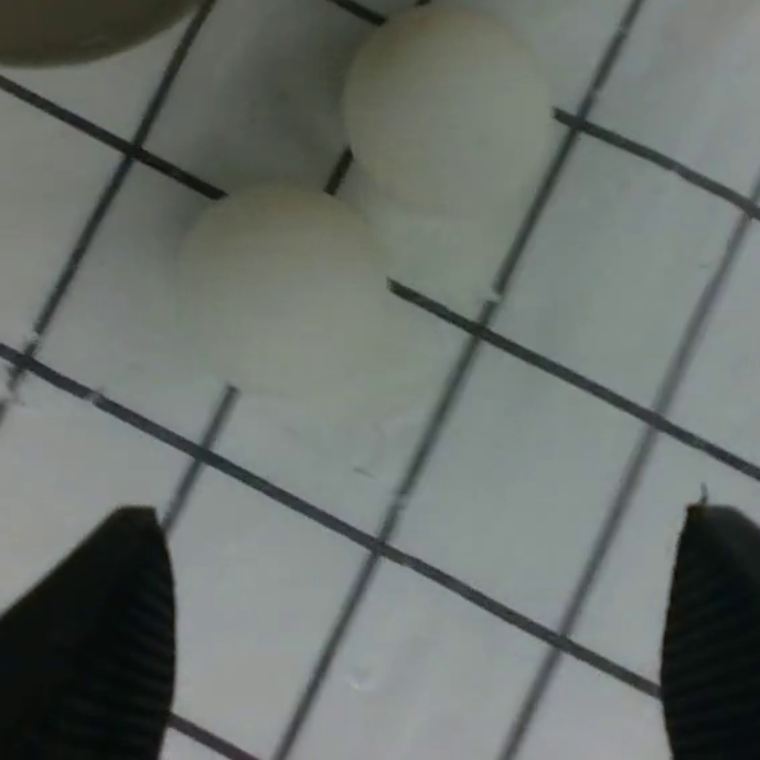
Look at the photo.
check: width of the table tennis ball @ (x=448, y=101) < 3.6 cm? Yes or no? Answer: No.
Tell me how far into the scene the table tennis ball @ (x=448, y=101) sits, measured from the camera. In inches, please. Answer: 9.9 in.
